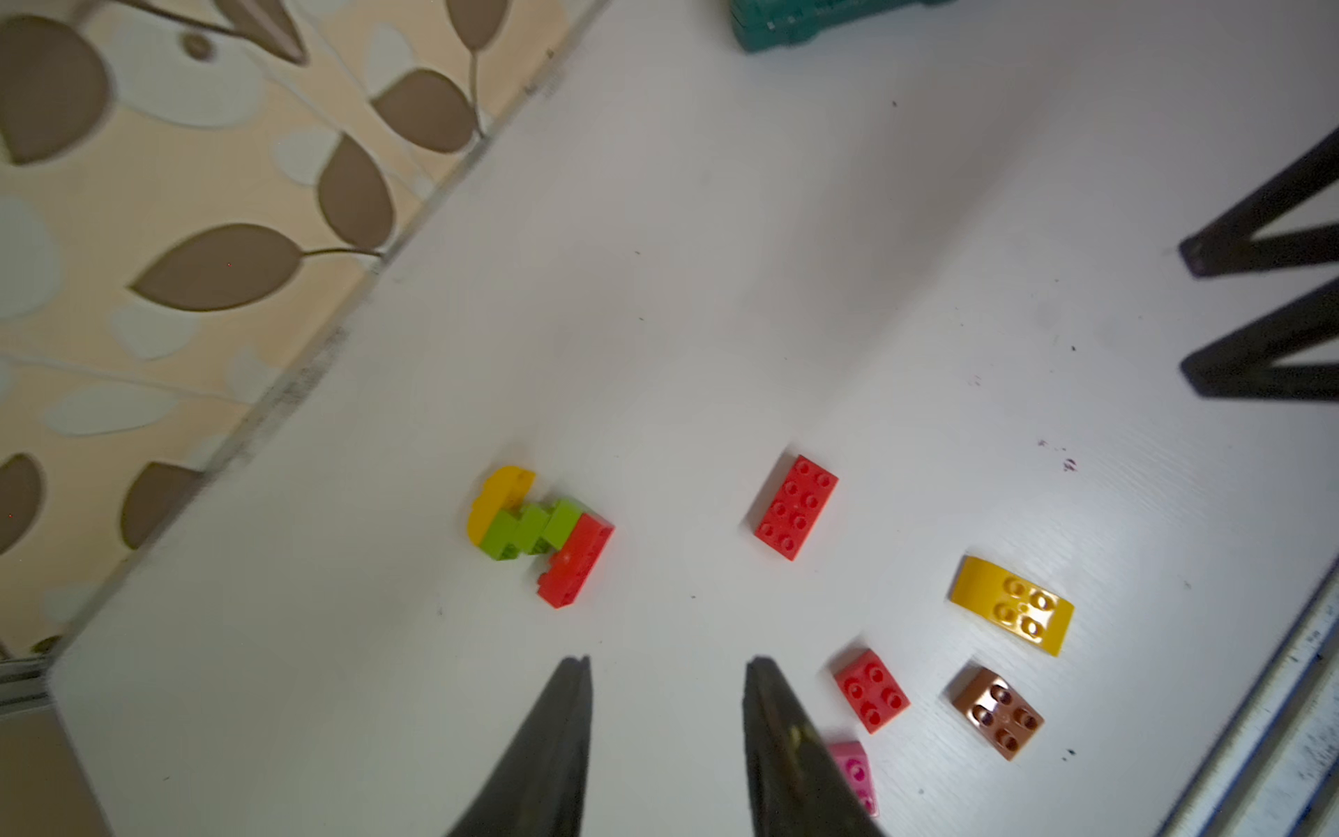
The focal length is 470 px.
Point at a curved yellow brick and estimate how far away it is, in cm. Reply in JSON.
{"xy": [509, 483], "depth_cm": 36.2}
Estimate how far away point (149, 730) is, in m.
0.406
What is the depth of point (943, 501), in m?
0.322
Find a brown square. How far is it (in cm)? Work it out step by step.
Pixel: (997, 710)
Edges: (979, 731), (1017, 693)
Apparent size = sqrt((1017 - 979)**2 + (731 - 693)**2) = 54 px
Physical size ~ 3.1 cm
Distance = focal length * physical size / apparent size = 470 * 3.1 / 54 = 27.0 cm
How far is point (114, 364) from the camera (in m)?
0.399
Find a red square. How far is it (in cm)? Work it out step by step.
Pixel: (867, 684)
Edges: (851, 705), (891, 675)
Apparent size = sqrt((891 - 851)**2 + (705 - 675)**2) = 50 px
Physical size ~ 3.1 cm
Distance = focal length * physical size / apparent size = 470 * 3.1 / 50 = 29.1 cm
